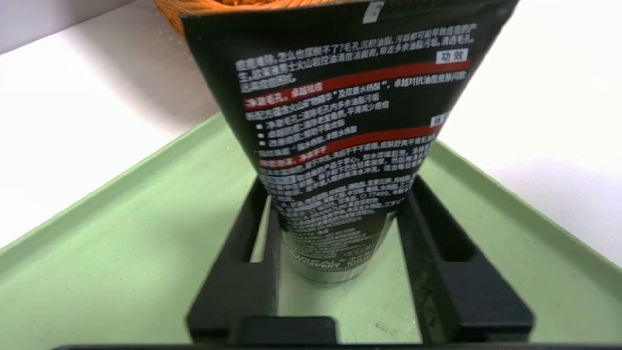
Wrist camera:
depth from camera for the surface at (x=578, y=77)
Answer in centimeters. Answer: About 26.0 cm.
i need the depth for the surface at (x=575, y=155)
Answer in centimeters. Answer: About 21.7 cm.
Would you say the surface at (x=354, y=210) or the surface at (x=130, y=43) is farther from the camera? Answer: The surface at (x=130, y=43).
